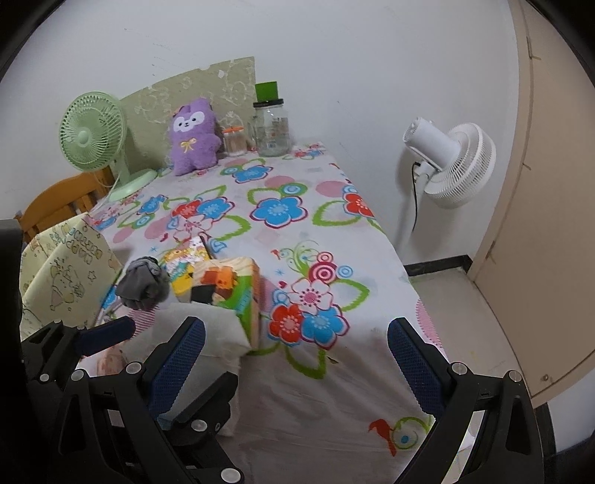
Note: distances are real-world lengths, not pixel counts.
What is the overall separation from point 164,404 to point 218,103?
0.704 metres

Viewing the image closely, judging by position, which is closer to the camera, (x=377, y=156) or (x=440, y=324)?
(x=377, y=156)

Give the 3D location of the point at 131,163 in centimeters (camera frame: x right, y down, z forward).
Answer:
(-56.4, -31.4, 59.2)

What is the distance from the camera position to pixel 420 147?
511 mm

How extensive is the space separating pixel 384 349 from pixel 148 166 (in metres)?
0.814

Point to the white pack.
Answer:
[208,331]

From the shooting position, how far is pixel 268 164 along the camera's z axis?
0.482 m

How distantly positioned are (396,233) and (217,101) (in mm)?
839

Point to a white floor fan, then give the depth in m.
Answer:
[450, 163], 0.494 m

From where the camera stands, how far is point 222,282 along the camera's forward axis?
6.86 inches

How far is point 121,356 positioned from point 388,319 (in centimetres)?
24.6

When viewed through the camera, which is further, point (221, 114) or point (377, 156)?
point (377, 156)

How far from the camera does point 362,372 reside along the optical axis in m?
0.147

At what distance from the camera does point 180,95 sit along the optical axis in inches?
19.33

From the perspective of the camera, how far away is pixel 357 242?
0.839 ft

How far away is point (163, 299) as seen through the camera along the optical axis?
215 millimetres

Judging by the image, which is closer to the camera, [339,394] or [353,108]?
[339,394]

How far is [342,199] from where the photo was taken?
0.333 meters

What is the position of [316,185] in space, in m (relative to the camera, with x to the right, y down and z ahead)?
(0.035, -0.118, 0.376)
